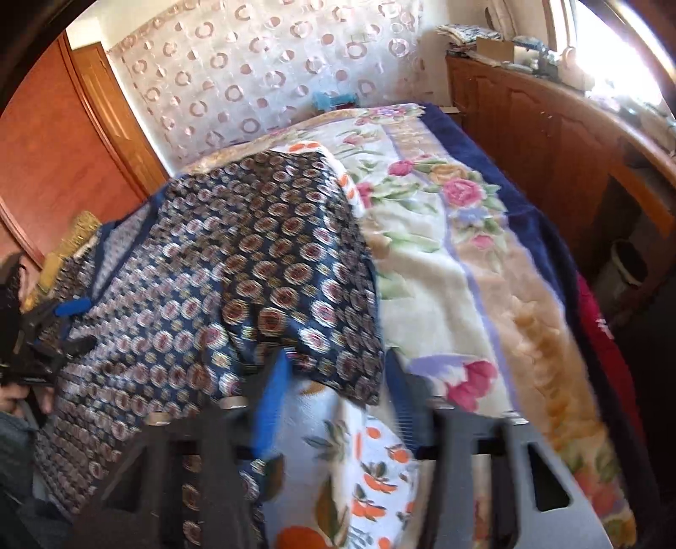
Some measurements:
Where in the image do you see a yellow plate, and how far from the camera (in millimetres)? I don't see any yellow plate in this image.
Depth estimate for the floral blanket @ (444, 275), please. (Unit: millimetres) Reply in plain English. Maybe 429 mm.
